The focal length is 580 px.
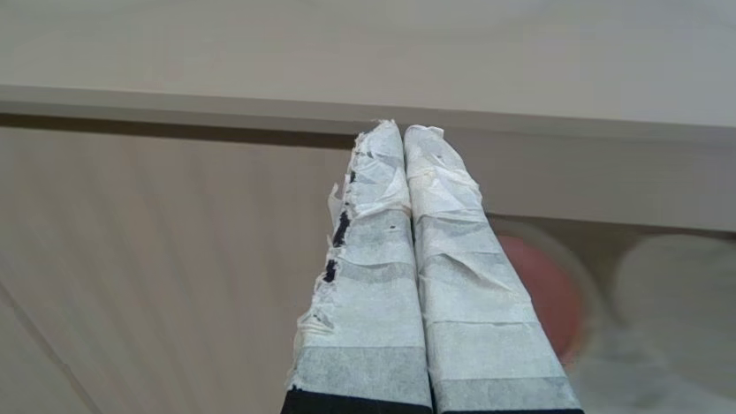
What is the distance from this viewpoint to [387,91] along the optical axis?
0.371m

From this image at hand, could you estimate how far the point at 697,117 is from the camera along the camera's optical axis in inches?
13.94

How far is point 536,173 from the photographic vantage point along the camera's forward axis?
1.295ft

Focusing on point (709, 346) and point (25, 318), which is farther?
point (709, 346)

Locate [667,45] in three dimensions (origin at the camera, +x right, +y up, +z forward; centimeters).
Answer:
(21.3, 11.5, 41.0)

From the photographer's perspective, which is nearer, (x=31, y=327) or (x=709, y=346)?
(x=31, y=327)

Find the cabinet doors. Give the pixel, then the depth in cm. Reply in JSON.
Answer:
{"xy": [52, 280], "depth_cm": 54.5}

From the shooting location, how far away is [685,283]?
79.7 cm

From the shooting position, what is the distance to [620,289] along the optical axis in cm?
78.7

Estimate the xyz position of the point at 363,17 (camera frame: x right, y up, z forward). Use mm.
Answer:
(-3, 146, 438)

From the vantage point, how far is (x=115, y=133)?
0.398 meters

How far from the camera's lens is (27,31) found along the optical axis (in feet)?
1.394

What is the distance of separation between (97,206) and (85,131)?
0.078 m

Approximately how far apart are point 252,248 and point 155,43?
17.5 centimetres

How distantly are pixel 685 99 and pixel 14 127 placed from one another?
45.3cm

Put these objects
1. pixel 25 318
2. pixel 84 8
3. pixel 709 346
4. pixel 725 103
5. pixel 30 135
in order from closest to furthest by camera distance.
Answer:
pixel 725 103 → pixel 30 135 → pixel 84 8 → pixel 25 318 → pixel 709 346

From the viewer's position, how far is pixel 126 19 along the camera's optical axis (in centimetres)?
43.7

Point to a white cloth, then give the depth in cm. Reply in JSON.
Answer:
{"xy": [717, 402], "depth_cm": 69.2}

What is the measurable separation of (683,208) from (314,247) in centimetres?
27.2
